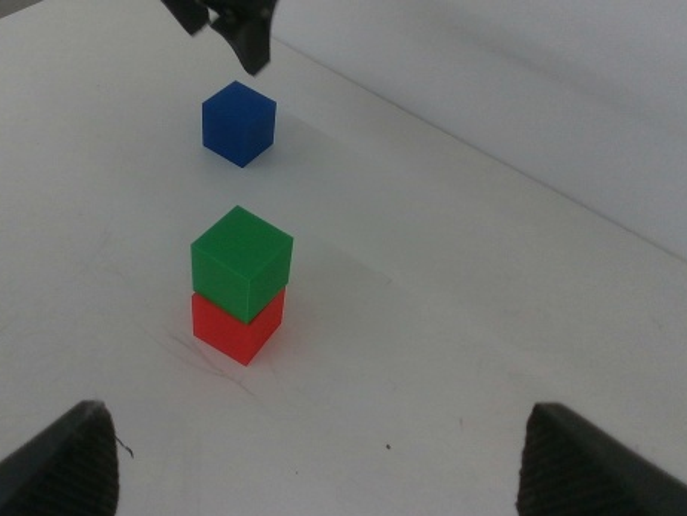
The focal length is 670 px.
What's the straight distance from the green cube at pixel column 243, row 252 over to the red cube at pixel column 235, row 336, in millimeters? That's roughly 82 millimeters.
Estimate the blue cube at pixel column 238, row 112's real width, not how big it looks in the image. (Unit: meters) Best guess: 0.078 meters.
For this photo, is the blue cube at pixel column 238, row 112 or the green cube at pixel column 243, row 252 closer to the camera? Pretty sure it's the green cube.
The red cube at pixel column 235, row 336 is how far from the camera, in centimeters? Roughly 49.8 centimeters from the viewpoint.
